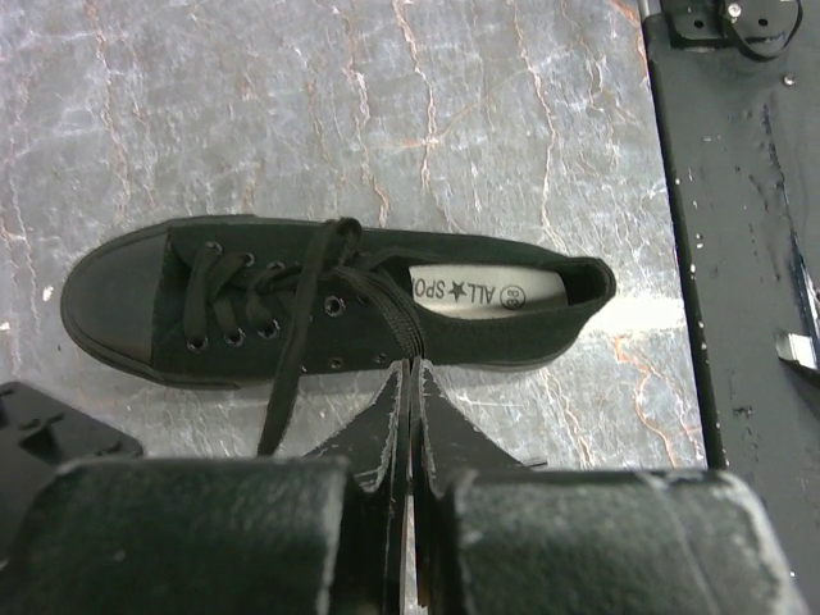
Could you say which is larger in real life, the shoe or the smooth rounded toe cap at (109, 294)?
The shoe.
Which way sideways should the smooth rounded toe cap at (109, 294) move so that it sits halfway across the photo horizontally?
Right.
